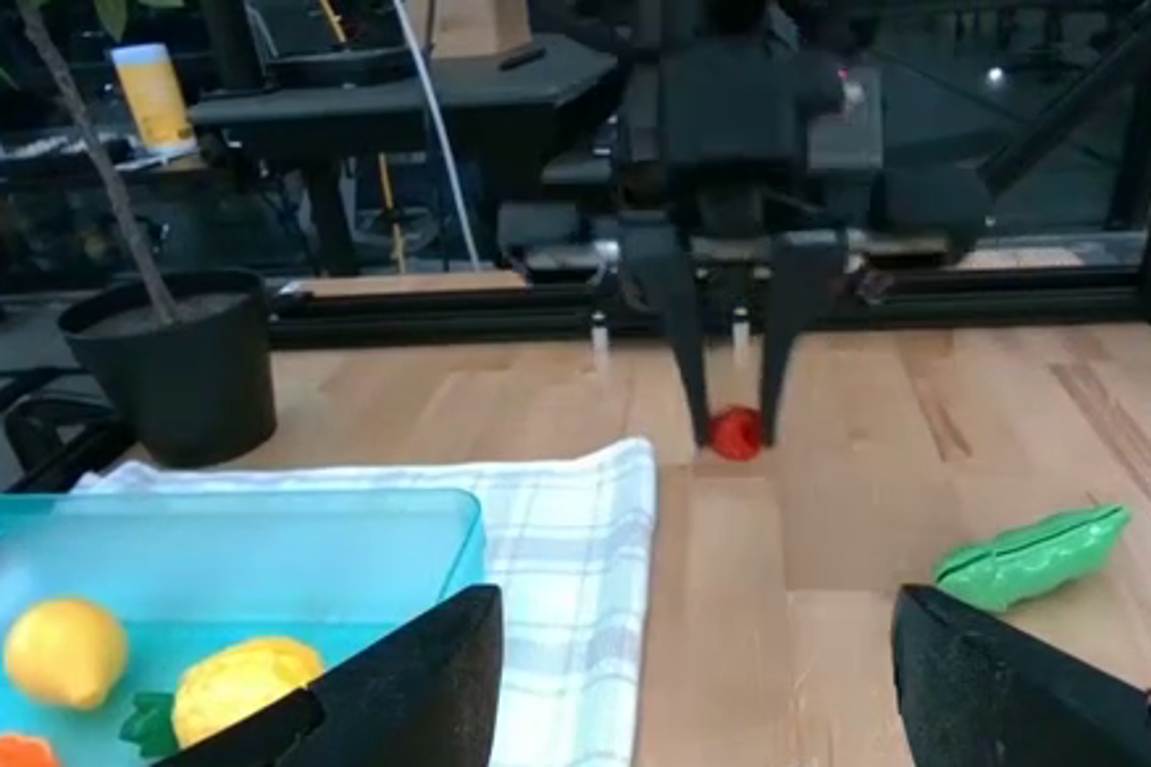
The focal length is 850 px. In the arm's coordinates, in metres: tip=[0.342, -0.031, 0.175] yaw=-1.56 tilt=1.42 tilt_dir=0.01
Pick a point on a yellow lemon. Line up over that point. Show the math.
Yellow lemon: at (67, 644)
Spot straight below the gripper: below the image
Gap right in the image ≈ -0.241 m
Gap up in the image ≈ 0.178 m
Image right, in the arm's axes = (cos(yaw), sin(yaw)) = (cos(-1.56), sin(-1.56)) = (0.011, -1.000)
Image up, in the arm's axes = (-sin(yaw), cos(yaw)) = (1.000, 0.011)
Move = gap right × image right + gap up × image up = -0.241 × (0.011, -1.000) + 0.178 × (1.000, 0.011) = (0.175, 0.243) m
Target = tip + move = (0.342, -0.031) + (0.175, 0.243) = (0.517, 0.212) m
Distance to move = √(0.175² + 0.243²) = 0.299 m
Lined up before the move (within 0.02 m)? 0.299 ≥ 0.02, so no
